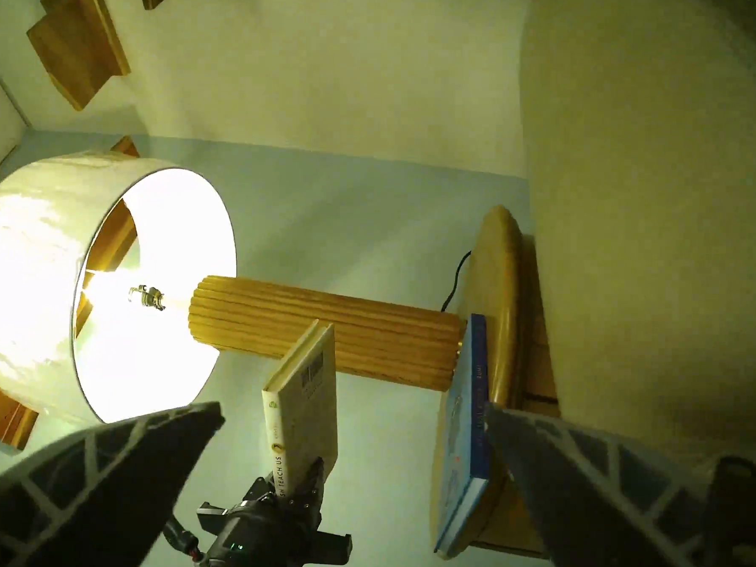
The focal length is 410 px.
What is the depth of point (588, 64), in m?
0.199
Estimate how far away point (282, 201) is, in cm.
130.1
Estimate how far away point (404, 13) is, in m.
0.962
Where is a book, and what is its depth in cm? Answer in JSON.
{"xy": [468, 463], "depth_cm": 32.5}
